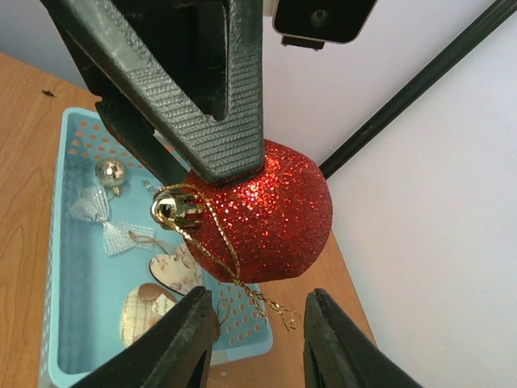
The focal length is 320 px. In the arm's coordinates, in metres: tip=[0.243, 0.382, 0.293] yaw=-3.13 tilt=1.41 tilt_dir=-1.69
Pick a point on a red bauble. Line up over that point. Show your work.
Red bauble: pixel (275, 216)
Going straight down, the gripper lands at: (263, 300)
Offset right in the image ≈ -0.016 m (as if seen from straight overhead; perspective puts the point's pixel right of the landing spot)
Offset up in the image ≈ 0.006 m
Image right, in the arm's axes = (cos(yaw), sin(yaw)) = (cos(-3.13), sin(-3.13)) = (-1.000, -0.012)
Image up, in the arm's axes = (-sin(yaw), cos(yaw)) = (0.012, -1.000)
Move = offset right * image right + offset up * image up = -0.016 * (-1.000, -0.012) + 0.006 * (0.012, -1.000) = (0.016, -0.006) m
New position = tip + move = (0.243, 0.382) + (0.016, -0.006) = (0.259, 0.376) m
Length of the move = sqrt(0.016^2 + (-0.006)^2) = 0.017 m
Lined up before the move (within 0.02 m)? 0.017 < 0.02, so yes
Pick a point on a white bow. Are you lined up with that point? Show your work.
White bow: pixel (90, 208)
Going straight down, the gripper lands at: (263, 300)
Offset right in the image ≈ -0.060 m
Offset up in the image ≈ 0.222 m
Image right, in the arm's axes = (cos(yaw), sin(yaw)) = (cos(-3.13), sin(-3.13)) = (-1.000, -0.012)
Image up, in the arm's axes = (-sin(yaw), cos(yaw)) = (0.012, -1.000)
Move = offset right * image right + offset up * image up = -0.060 * (-1.000, -0.012) + 0.222 * (0.012, -1.000) = (0.063, -0.221) m
New position = tip + move = (0.243, 0.382) + (0.063, -0.221) = (0.306, 0.161) m
Length of the move = sqrt(0.063^2 + (-0.221)^2) = 0.230 m
Lined up (within 0.02 m)? 0.230 >= 0.02, so no
